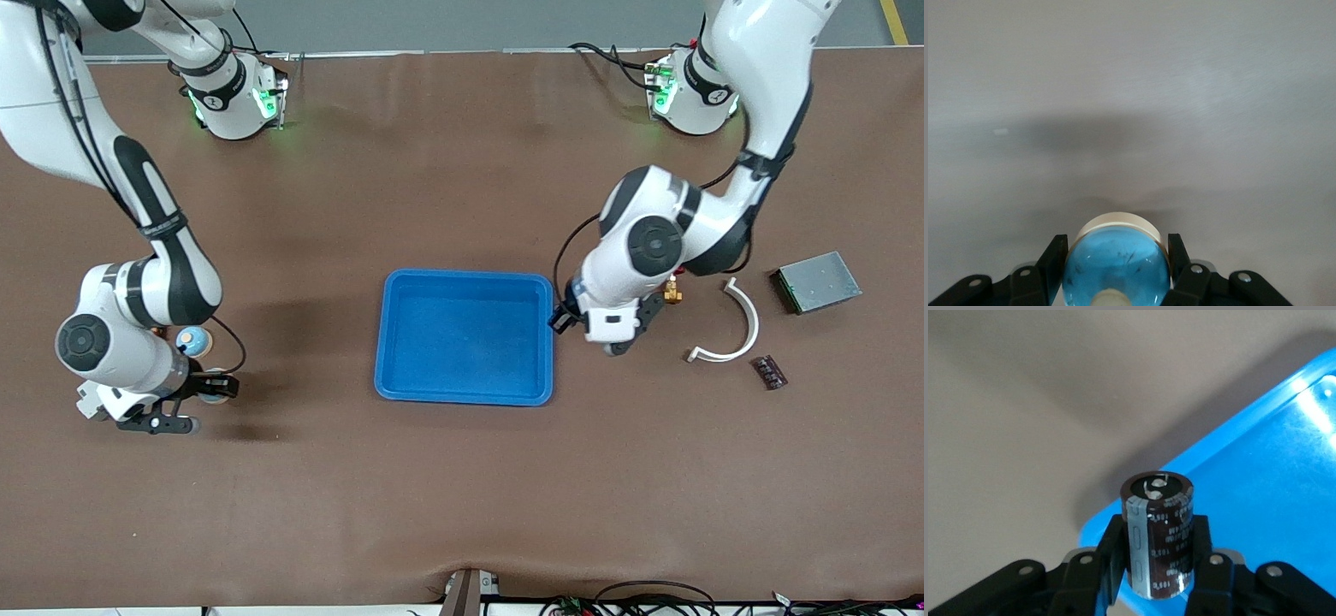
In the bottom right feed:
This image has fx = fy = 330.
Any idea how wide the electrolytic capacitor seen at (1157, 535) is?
0.025 m
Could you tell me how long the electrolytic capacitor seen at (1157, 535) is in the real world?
0.052 m
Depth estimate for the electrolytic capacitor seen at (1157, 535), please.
0.126 m
